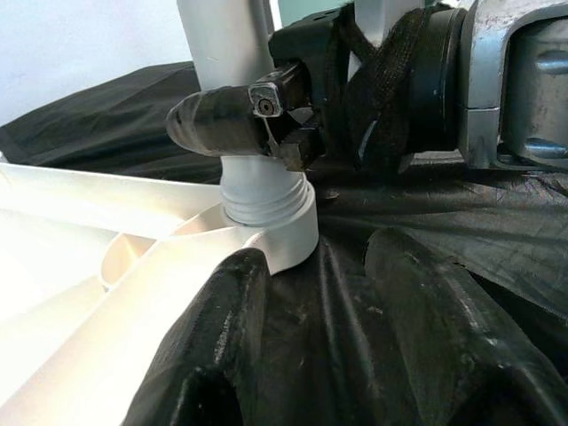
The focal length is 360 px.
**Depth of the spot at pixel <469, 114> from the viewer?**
0.098 m

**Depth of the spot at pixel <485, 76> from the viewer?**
0.092 m

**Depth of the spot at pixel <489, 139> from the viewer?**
0.100 m

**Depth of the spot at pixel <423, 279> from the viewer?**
0.071 m

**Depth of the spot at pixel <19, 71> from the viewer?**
0.473 m

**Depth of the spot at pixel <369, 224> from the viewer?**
0.205 m

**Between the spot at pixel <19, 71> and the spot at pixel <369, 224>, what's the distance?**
0.513 m

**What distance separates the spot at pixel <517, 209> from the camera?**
0.191 m

